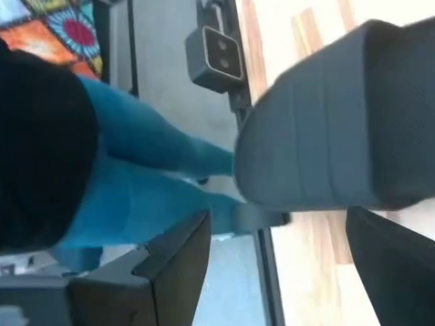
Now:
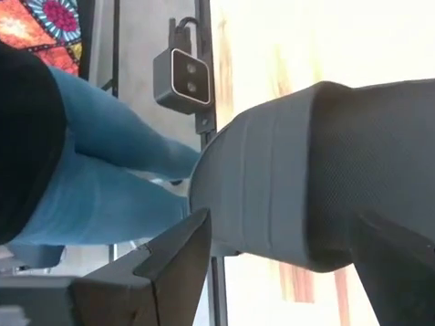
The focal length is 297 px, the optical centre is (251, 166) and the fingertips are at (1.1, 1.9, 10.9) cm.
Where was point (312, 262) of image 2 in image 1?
[384, 203]
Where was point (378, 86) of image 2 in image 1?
[428, 19]
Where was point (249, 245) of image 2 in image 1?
[310, 203]
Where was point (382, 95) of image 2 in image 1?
out of view
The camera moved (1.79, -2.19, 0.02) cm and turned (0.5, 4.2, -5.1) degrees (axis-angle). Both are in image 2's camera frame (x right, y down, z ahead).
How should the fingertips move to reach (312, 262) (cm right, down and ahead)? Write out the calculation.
Match in image 1: (384, 203)
Lens distortion: small
With the camera's turn undone = (384, 203) rotated by (-0.5, -4.2, 5.1) degrees = (355, 215)
Parallax in y = 215 - 262 = -47 px
Pixels from centre = 215 - 166 = 49 px
Depth = (focal length × move down - pixels from centre × move ahead) / parallax = (297 × (-2.19) - 49 × 0.02) / (-47) = (-650.43 - 0.98) / (-47) = -651.41 / (-47) = 13.9 cm
Right of the camera = (x - centre x) × depth / focal length = (312 - 251) × 13.9 / 297 = 2.9 cm
Down from the camera = (y - centre y) × depth / focal length = (262 - 166) × 13.9 / 297 = 4.5 cm
From the fingertips = (right, down, depth) - fingertips = (2.9, 4.5, 13.9) - (1.1, 1.9, 10.9) = (1.8, 2.6, 3.0) cm
Between the fingers? no
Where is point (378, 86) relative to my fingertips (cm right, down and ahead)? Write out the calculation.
Match in image 1: (428, 19)
Lens distortion: small
With the camera's turn undone = (428, 19) rotated by (-0.5, -4.2, 5.1) degrees = (411, 43)
Parallax in y = 43 - 86 = -43 px
Pixels from centre = 43 - 166 = -123 px
Depth = (focal length × move down - pixels from centre × move ahead) / parallax = (297 × (-2.19) - (-123) × 0.02) / (-43) = (-650.43 - (-2.46)) / (-43) = -647.97 / (-43) = 15.1 cm
Right of the camera = (x - centre x) × depth / focal length = (378 - 251) × 15.1 / 297 = 6.5 cm
Down from the camera = (y - centre y) × depth / focal length = (86 - 166) × 15.1 / 297 = -4.1 cm
From the fingertips = (right, down, depth) - fingertips = (6.5, -4.1, 15.1) - (1.1, 1.9, 10.9) = (5.4, -6.0, 4.2) cm
Between the fingers? no
